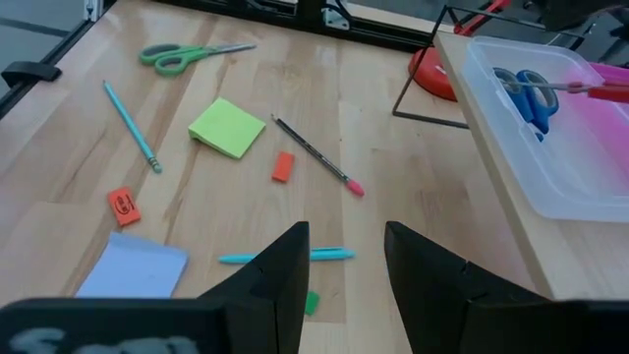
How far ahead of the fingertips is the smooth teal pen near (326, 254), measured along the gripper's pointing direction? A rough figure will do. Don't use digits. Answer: twenty centimetres
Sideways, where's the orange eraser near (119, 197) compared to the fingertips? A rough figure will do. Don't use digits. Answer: twenty-two centimetres left
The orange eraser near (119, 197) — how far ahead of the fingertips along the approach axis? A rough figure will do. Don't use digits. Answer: twenty-two centimetres
